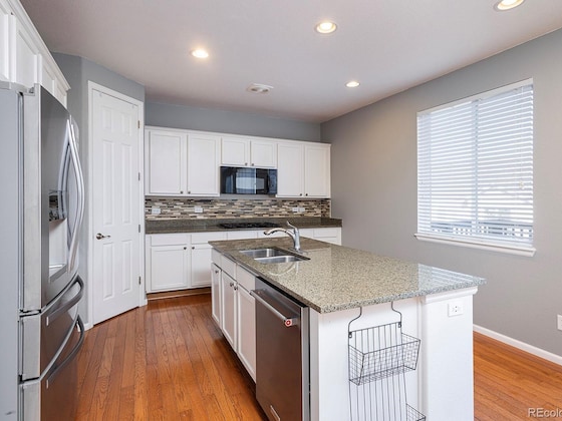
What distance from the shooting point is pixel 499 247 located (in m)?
2.75

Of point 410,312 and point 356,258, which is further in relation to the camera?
point 356,258

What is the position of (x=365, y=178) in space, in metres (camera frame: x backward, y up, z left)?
(-4.35, 0.45, -1.19)

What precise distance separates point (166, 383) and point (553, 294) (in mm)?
2954

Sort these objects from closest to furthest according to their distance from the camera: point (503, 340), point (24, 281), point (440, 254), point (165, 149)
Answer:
point (24, 281), point (503, 340), point (440, 254), point (165, 149)

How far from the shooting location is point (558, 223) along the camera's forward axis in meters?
2.39

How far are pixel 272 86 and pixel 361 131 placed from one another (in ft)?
5.05

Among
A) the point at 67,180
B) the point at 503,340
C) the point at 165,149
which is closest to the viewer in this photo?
the point at 67,180

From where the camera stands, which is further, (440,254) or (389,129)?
(389,129)

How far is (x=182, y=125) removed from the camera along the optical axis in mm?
4329

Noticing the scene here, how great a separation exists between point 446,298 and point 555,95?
6.80 feet

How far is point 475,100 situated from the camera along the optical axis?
296 cm

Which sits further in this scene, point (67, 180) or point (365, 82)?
point (365, 82)

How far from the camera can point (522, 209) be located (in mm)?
2612

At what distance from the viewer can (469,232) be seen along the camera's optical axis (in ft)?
9.99

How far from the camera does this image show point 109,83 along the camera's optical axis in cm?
306

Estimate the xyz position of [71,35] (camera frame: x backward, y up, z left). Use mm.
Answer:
(-2399, 1406, 1682)

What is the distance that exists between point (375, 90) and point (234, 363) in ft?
10.9

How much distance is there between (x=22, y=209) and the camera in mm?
1110

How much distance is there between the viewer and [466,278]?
5.18 feet

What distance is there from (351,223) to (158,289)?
287cm

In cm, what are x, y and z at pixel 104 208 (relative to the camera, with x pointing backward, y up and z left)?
(-300, 2, 177)

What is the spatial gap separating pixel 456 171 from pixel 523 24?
1.30 m
